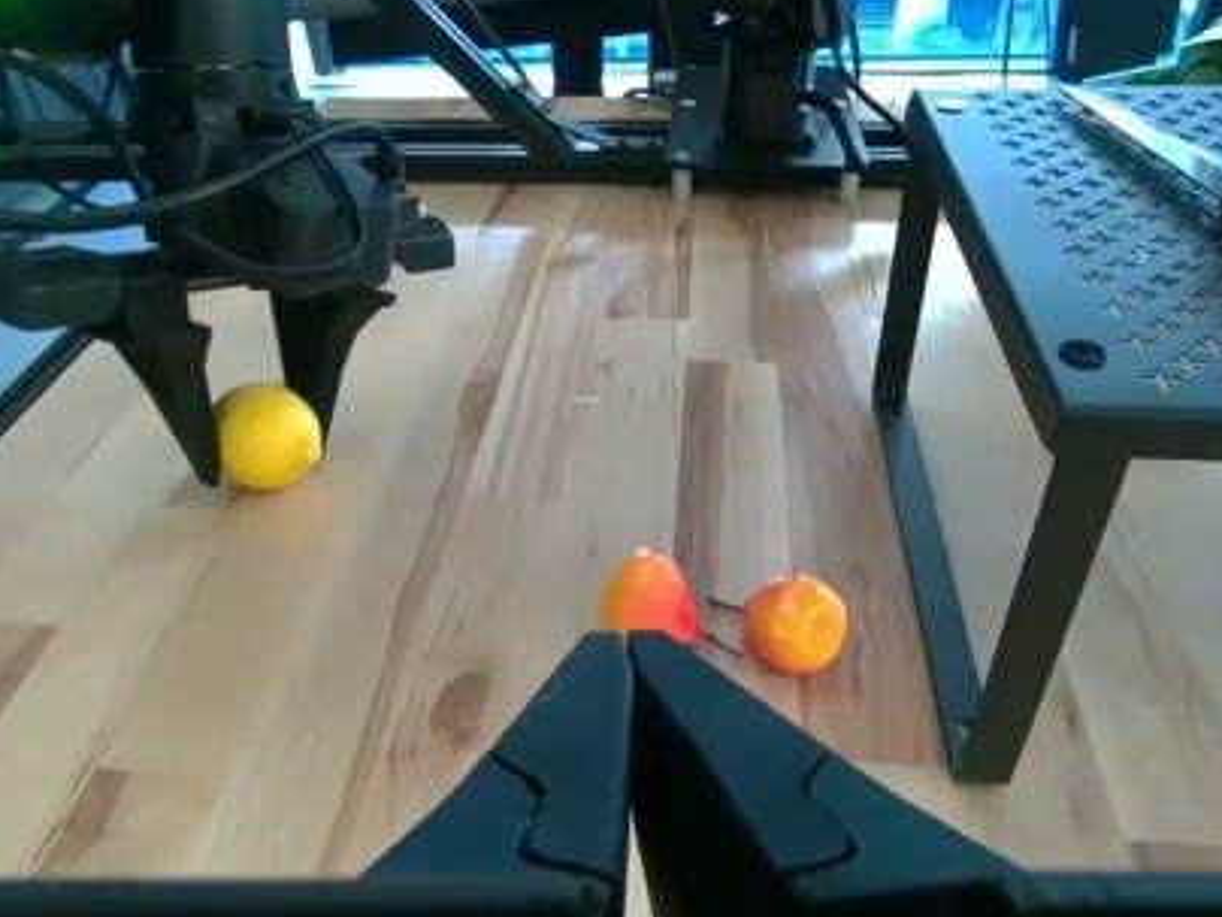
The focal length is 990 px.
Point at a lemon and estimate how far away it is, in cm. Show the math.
Location: (267, 434)
Edges: (265, 387), (275, 489)
Size in the image = sqrt((275 - 265)**2 + (489 - 387)**2) = 102 px
True size ~ 4.2 cm
Distance from the camera = focal length * true size / size in the image = 990 * 4.2 / 102 = 40.8 cm
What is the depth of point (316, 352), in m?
0.41
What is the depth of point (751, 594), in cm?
35.5
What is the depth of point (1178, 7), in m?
2.64
